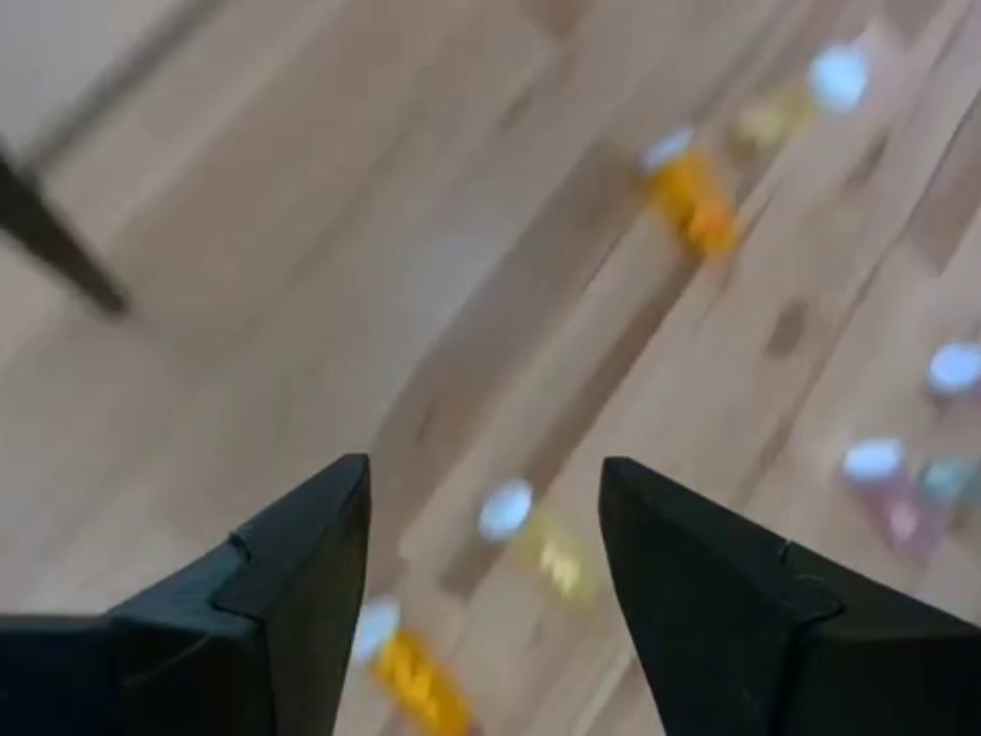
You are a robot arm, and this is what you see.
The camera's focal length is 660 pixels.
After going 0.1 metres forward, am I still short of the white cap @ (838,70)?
Yes
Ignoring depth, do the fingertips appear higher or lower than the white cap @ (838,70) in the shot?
The fingertips are lower in the shot.
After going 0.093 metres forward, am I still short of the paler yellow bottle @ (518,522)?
Yes
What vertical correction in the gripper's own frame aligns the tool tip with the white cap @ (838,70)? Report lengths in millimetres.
Move 84 millimetres up.
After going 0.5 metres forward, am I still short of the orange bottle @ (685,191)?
No
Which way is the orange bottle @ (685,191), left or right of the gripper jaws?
The orange bottle @ (685,191)? right.
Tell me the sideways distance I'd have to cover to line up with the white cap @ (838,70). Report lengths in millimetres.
It's 177 millimetres to the right.
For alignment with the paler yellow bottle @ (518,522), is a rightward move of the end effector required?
Yes
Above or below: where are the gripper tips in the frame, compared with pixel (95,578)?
The gripper tips appear above pixel (95,578) in the frame.
